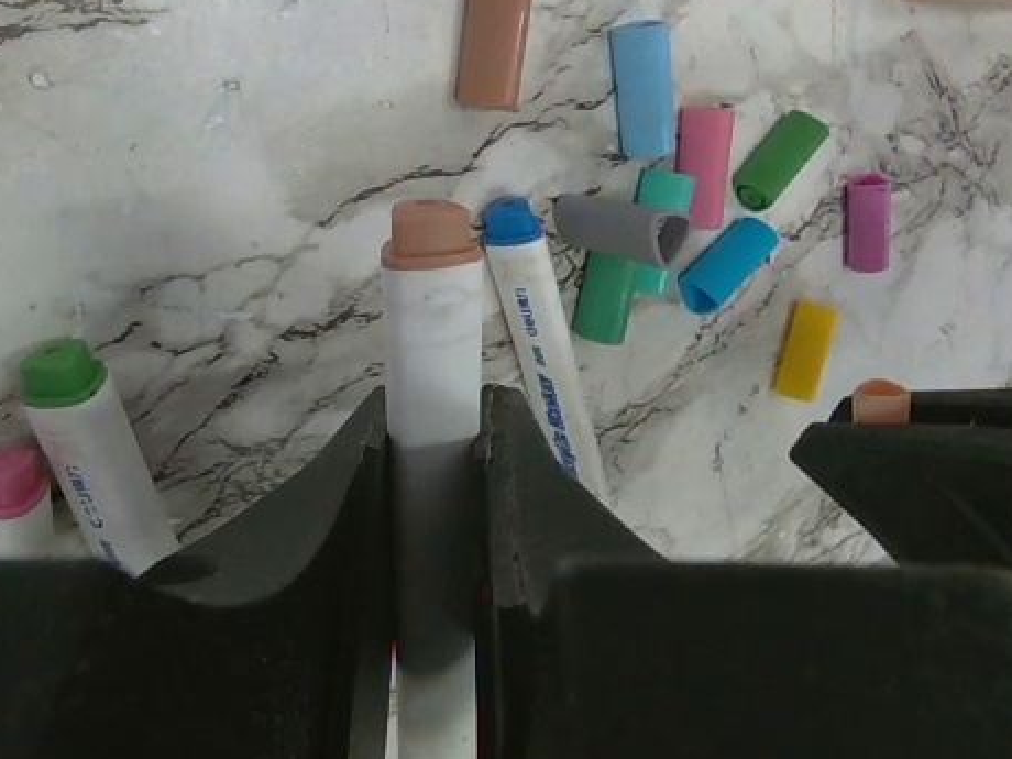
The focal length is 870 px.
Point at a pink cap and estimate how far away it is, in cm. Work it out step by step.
Location: (705, 128)
Endpoints: (696, 227), (708, 109)
Span in the image = √((708 − 696)² + (227 − 109)²) = 119 px
Physical span ≈ 2.9 cm
Depth = focal length × physical span / span in the image = 870 × 2.9 / 119 = 21.2 cm
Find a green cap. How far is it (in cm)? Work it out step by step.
Location: (60, 375)
Endpoints: (60, 339), (66, 405)
Span in the image = √((66 − 60)² + (405 − 339)²) = 66 px
Physical span ≈ 1.0 cm
Depth = focal length × physical span / span in the image = 870 × 1.0 / 66 = 13.2 cm
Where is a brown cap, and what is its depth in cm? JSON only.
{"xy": [430, 232], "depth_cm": 10.5}
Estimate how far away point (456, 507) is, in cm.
11.5
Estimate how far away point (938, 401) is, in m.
0.21
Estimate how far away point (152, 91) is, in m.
0.14
